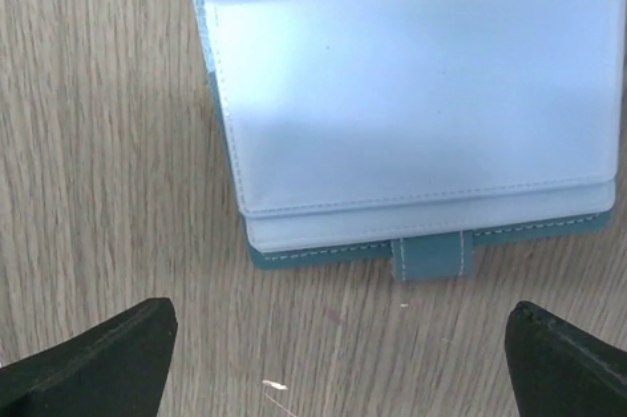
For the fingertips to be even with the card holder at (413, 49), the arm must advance 0.040m.
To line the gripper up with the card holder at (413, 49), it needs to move 0.019m to the right.
